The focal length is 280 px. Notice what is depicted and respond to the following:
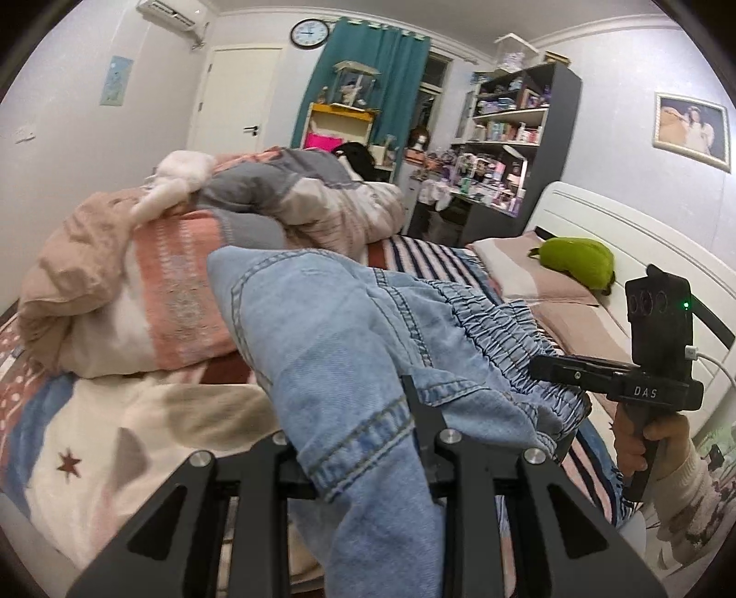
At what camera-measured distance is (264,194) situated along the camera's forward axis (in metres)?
0.550

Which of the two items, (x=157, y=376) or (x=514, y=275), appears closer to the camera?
(x=157, y=376)

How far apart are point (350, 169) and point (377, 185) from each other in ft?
2.795

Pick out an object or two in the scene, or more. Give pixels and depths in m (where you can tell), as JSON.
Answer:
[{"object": "white headboard", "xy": [644, 239]}, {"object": "green plush", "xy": [575, 262], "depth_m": 0.910}]

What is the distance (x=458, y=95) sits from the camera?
7.622ft

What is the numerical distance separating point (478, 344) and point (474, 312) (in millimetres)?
27

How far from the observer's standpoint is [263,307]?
0.115m

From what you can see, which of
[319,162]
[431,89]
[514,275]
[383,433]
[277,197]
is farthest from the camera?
[431,89]

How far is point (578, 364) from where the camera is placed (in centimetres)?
16.2

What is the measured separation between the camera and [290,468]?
0.234 feet

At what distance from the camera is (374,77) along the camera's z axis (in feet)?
6.732

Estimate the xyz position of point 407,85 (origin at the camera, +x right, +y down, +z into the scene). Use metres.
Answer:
(0.421, -2.299, 2.191)

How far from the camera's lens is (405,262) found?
3.540 ft

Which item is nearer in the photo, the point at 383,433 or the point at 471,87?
the point at 383,433

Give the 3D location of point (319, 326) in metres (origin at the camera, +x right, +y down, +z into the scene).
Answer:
(-0.017, 0.006, 0.098)

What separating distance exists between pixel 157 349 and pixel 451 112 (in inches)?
130.63

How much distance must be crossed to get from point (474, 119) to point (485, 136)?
324 mm

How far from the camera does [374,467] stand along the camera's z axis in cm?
6.4
